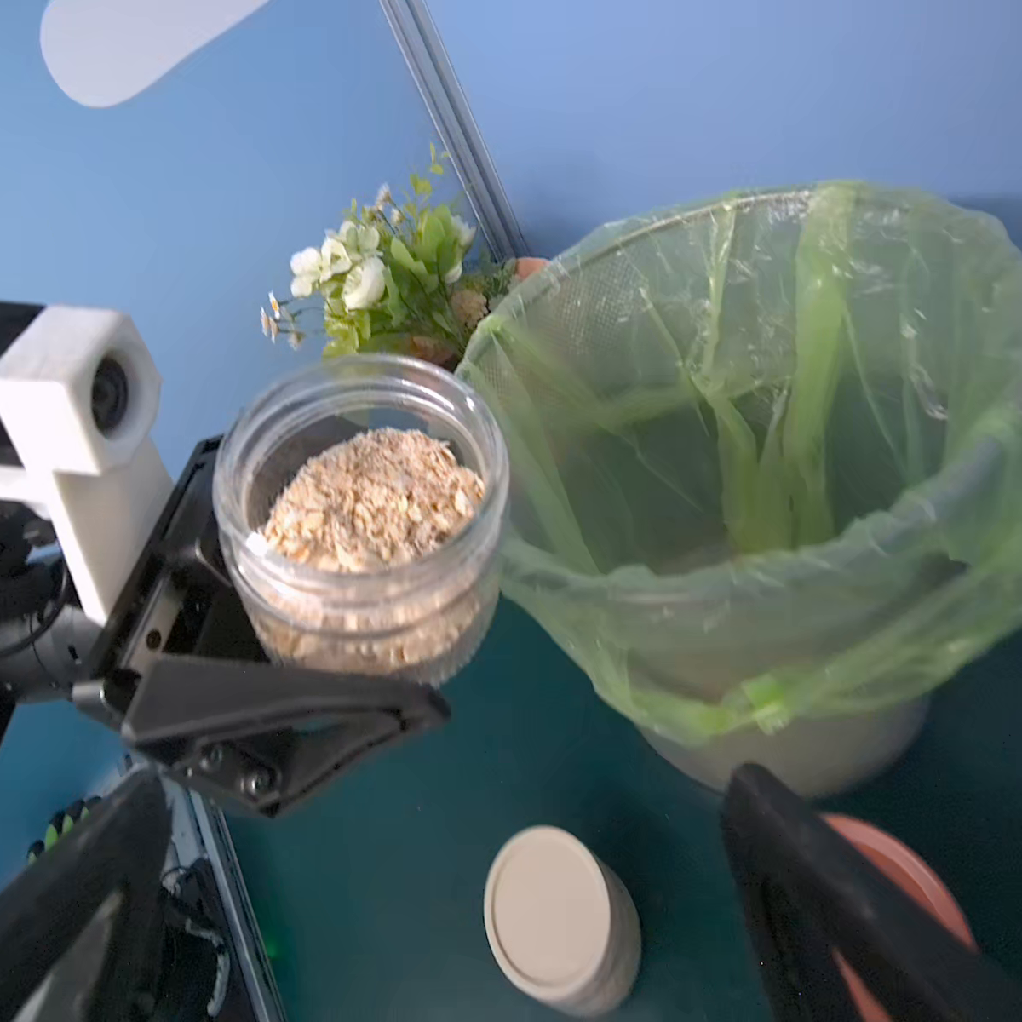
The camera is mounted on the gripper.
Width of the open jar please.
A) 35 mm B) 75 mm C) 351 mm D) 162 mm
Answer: B)
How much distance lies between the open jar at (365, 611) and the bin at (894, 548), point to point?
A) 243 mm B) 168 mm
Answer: B)
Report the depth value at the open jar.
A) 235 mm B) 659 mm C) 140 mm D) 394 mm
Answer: C)
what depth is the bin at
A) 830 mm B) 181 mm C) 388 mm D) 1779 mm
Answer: B)
